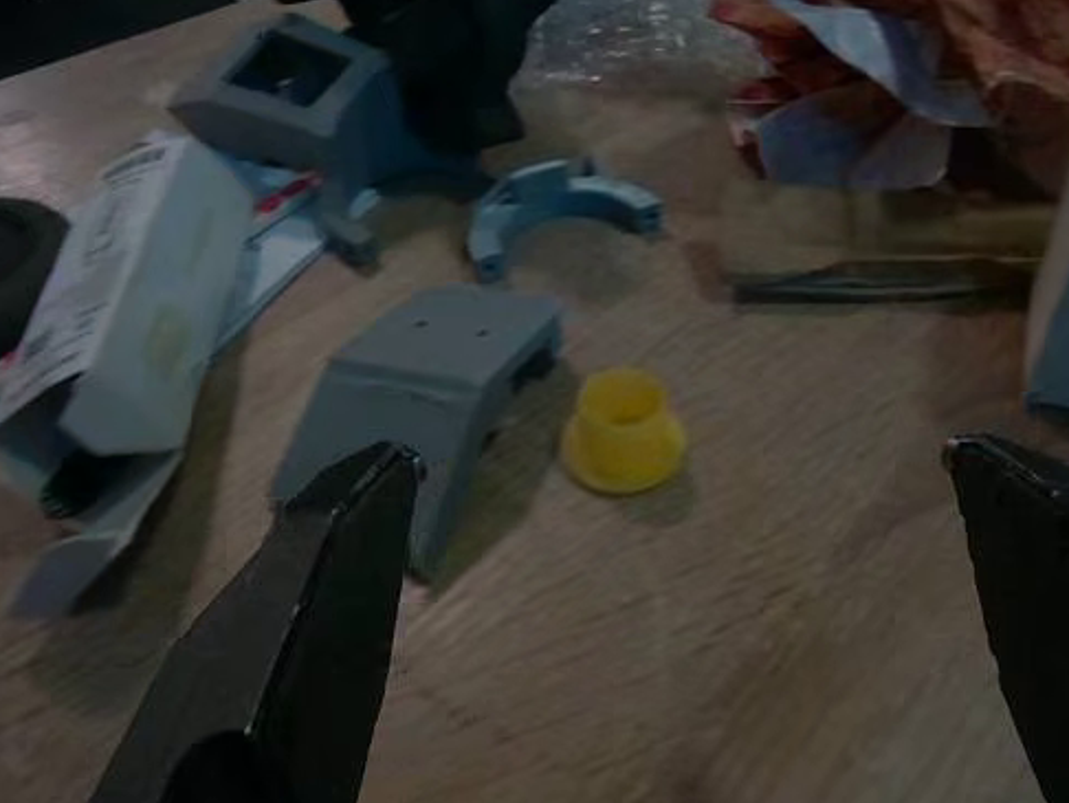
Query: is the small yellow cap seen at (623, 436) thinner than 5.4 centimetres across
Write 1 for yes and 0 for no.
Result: 1
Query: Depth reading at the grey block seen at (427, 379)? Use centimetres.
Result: approximately 21.4 centimetres
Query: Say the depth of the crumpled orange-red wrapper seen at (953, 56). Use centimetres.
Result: approximately 25.8 centimetres
